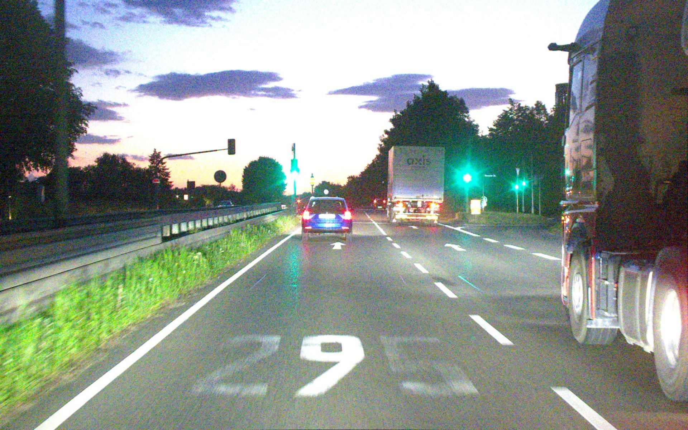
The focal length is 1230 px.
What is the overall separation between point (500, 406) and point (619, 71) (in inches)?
152

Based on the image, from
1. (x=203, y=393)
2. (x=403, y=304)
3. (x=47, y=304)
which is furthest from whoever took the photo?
(x=403, y=304)

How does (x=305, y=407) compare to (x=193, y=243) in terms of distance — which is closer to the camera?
(x=305, y=407)

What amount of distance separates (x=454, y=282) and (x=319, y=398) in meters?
12.7

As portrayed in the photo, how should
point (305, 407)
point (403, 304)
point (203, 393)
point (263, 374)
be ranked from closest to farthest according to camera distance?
1. point (305, 407)
2. point (203, 393)
3. point (263, 374)
4. point (403, 304)

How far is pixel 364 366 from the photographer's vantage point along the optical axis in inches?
435

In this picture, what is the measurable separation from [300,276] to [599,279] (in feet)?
38.4

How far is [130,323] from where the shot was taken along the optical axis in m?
13.4

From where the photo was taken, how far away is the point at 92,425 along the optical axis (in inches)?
322

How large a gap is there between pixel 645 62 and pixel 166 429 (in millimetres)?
5730

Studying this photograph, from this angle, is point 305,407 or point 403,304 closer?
point 305,407

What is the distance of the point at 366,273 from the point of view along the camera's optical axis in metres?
24.1

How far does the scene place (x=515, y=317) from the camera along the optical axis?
15827 mm

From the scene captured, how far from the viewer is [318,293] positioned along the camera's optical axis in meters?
19.2

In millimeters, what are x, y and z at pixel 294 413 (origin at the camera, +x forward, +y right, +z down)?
(8593, -328, 1412)

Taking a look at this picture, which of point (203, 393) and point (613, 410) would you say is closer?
point (613, 410)

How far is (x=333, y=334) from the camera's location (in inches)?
535

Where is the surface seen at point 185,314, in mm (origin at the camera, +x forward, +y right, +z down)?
(15636, -1989, 1311)

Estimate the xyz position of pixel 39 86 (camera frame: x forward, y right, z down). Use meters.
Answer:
(60.78, -14.97, -6.10)

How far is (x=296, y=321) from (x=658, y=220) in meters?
5.27

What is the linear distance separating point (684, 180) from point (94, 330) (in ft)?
18.6

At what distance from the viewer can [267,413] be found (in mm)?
8685

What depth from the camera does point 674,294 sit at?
30.8 ft
